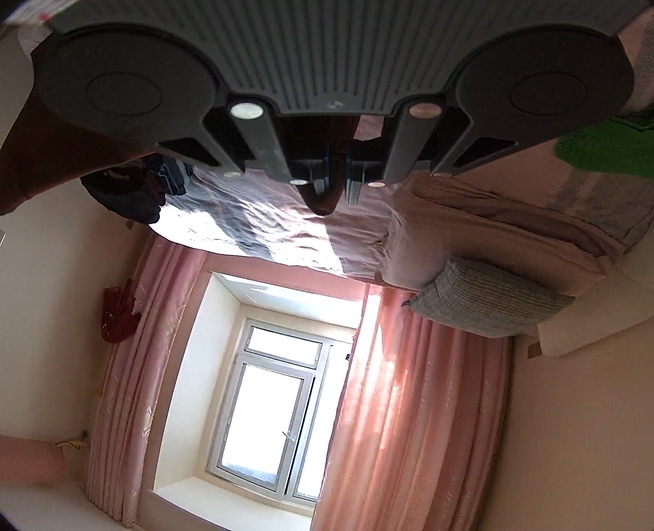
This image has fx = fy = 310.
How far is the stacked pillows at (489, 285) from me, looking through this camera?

70 centimeters

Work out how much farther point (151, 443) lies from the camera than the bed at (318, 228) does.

55 centimeters

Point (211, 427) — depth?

240 centimeters

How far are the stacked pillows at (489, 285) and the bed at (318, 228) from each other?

65 centimeters

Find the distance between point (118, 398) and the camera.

167 centimeters

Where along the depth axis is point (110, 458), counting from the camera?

149 centimeters

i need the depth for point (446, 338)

174 centimeters

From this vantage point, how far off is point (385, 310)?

187 centimeters

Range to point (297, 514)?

200 centimeters

